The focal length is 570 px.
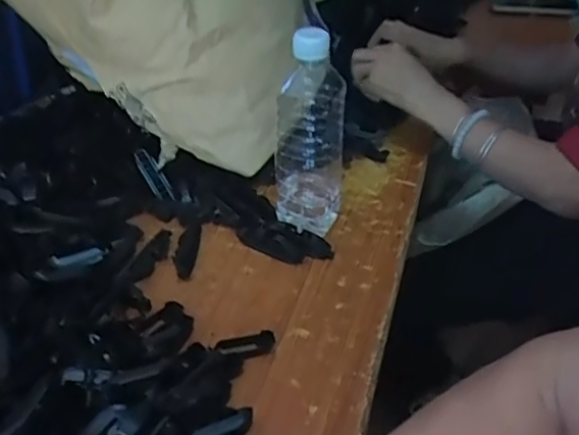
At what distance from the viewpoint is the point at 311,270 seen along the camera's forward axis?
1.897ft

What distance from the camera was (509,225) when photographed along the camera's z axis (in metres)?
0.697

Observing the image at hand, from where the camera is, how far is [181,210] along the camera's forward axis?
0.642 m

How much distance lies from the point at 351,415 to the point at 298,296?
135 millimetres

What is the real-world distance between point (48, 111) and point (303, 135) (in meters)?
0.329

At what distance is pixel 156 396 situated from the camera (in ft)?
1.400

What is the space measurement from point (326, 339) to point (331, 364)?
1.01 inches

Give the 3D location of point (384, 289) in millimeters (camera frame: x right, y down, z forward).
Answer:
(92, 70, 551)

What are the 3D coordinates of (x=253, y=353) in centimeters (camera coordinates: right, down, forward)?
(-3.1, 11.7, 48.8)

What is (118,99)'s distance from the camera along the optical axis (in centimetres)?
64.1

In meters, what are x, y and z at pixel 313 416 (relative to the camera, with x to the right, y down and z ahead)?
(0.019, 0.157, 0.449)

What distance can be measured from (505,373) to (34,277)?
1.319 ft

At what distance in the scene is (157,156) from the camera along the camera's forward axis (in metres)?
0.664

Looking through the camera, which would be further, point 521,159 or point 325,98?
point 521,159

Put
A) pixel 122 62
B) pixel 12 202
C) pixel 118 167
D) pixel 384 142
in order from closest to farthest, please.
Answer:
pixel 12 202
pixel 122 62
pixel 118 167
pixel 384 142

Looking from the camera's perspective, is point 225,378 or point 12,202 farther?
point 12,202

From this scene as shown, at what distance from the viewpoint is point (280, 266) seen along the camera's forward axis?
582 mm

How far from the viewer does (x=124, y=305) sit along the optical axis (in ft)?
1.752

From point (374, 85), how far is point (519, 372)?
1.572ft

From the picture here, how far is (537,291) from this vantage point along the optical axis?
2.482 ft

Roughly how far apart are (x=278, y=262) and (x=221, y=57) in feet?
0.790

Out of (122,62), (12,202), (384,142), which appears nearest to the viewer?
(12,202)
